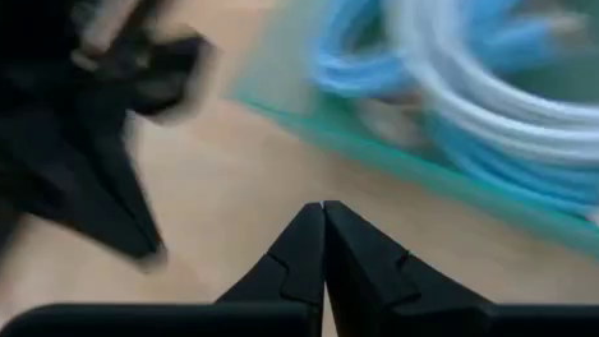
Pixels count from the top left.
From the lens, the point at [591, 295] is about 17 cm away.
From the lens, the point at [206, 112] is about 36 cm away.
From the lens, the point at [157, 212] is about 34 cm away.
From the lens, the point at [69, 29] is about 17 cm away.
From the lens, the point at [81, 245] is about 38 cm away.
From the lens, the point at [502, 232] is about 20 cm away.
